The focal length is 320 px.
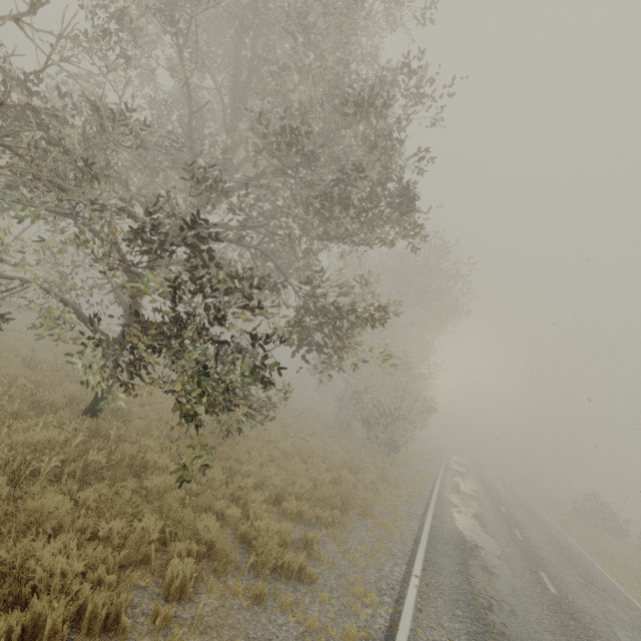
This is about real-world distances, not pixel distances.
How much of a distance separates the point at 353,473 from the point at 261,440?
4.90 m

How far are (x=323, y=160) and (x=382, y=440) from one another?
1711cm

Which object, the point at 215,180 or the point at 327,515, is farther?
the point at 327,515

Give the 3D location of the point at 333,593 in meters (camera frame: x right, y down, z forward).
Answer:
(0.23, 5.08, 5.96)

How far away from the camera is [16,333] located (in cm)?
1533

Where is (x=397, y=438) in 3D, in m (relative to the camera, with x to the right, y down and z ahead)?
(5.03, 7.73, 21.05)

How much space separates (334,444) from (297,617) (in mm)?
13924

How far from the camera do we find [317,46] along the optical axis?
8.76 meters

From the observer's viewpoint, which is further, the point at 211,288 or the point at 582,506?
the point at 582,506

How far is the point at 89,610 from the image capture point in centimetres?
365

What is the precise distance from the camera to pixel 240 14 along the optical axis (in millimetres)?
9641

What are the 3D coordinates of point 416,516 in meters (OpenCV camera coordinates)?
(3.63, 7.44, 12.17)

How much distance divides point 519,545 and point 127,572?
14265 mm

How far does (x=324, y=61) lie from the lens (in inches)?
317

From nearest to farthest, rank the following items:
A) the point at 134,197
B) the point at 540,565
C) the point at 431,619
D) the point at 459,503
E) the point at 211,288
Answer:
1. the point at 211,288
2. the point at 431,619
3. the point at 134,197
4. the point at 540,565
5. the point at 459,503

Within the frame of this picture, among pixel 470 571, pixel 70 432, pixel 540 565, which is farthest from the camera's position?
pixel 540 565

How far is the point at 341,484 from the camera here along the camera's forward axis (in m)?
12.5

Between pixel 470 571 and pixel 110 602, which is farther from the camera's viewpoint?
pixel 470 571

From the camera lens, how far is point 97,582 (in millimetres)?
4305

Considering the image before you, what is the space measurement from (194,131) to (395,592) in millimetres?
14109

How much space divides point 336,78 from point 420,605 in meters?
12.1

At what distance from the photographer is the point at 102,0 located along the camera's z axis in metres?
7.72

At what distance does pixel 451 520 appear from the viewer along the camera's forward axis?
1274 centimetres
